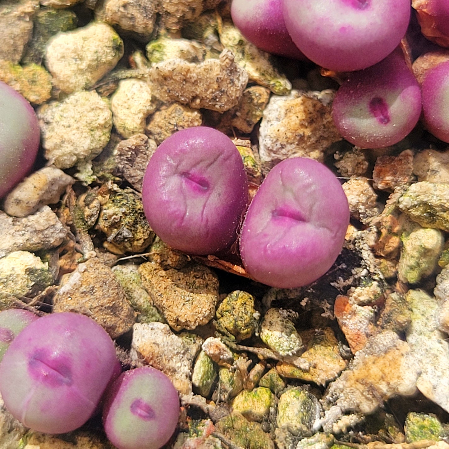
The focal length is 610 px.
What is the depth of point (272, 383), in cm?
7.6
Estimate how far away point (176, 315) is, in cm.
7.5
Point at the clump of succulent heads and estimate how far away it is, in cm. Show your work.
Location: (270, 220)
Opposite edges: (146, 173), (341, 241)
Apparent span = √((341 − 146)² + (241 − 173)²) = 207 px
True span ≈ 2.4 cm
Depth = focal length × true span ÷ apparent span = 610 × 2.4 ÷ 207 = 7.1 cm
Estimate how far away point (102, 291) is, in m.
0.073
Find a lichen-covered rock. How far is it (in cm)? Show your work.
Location: (372, 379)
Opposite edges: (321, 423), (409, 345)
Apparent span = √((409 − 321)² + (423 − 345)²) = 118 px
True span ≈ 1.4 cm
Depth = focal length × true span ÷ apparent span = 610 × 1.4 ÷ 118 = 7.2 cm
